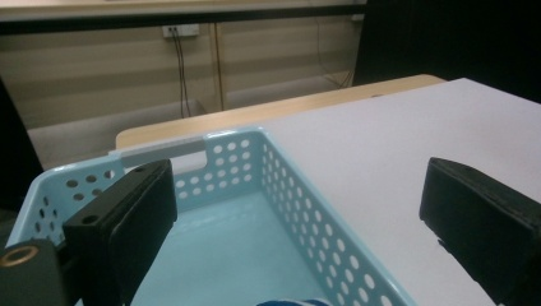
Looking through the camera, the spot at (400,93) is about 59.9cm away.
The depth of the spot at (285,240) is 27.9cm.
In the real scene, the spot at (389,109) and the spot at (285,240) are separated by 37.6cm, point to point.
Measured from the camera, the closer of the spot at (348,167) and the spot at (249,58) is the spot at (348,167).
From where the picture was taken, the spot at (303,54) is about 166.2cm away.
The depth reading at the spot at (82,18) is 85.4cm.
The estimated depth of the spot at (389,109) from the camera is 53.4cm.
